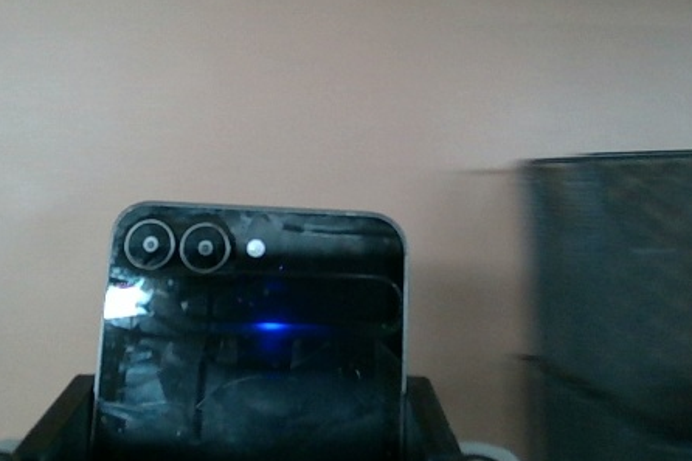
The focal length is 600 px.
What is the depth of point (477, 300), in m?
0.41
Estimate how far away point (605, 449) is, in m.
0.34
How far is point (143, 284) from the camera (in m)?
0.15
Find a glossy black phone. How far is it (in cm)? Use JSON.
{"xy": [252, 374], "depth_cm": 14.9}
